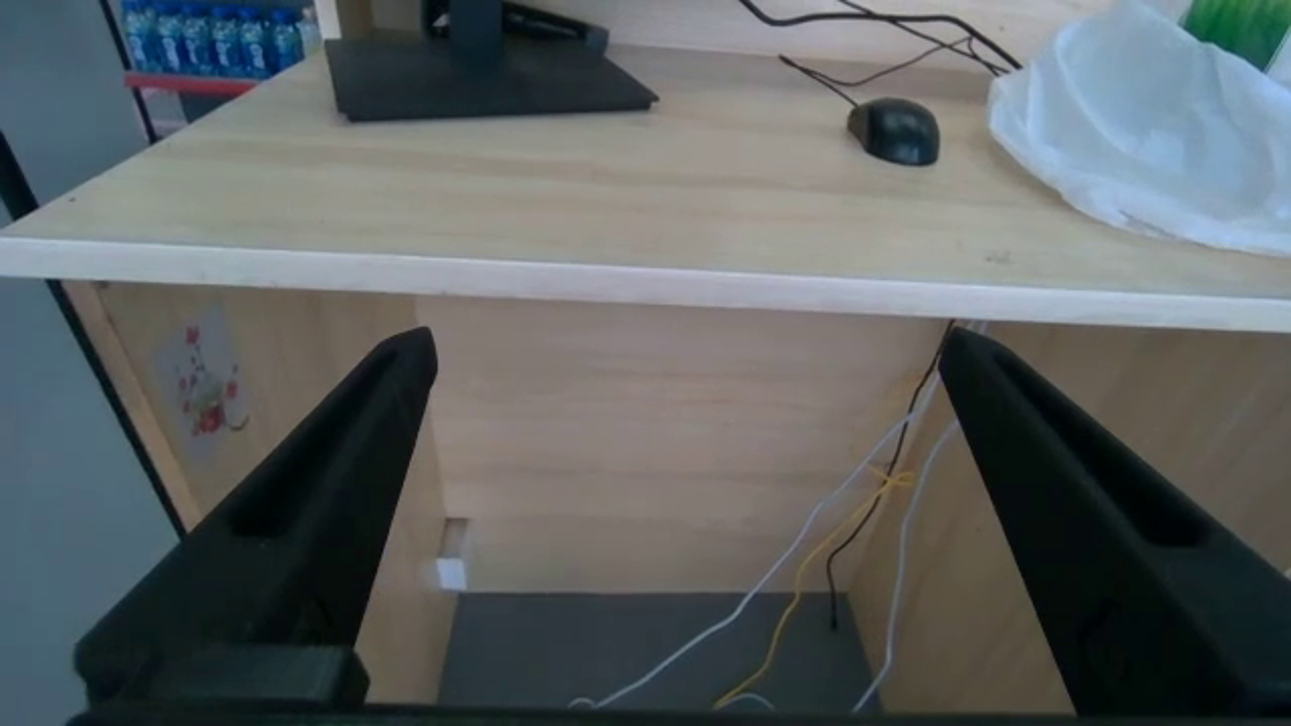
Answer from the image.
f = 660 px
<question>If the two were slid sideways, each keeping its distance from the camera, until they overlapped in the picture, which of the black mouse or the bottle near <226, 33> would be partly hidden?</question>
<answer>the bottle</answer>
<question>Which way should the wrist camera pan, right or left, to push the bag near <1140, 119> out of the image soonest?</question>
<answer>left</answer>
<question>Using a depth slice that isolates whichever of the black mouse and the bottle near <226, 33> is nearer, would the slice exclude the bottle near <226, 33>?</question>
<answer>yes</answer>
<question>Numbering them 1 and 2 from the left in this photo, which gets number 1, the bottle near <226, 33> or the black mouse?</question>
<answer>the bottle</answer>
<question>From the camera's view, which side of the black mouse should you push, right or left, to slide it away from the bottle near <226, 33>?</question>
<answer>left</answer>
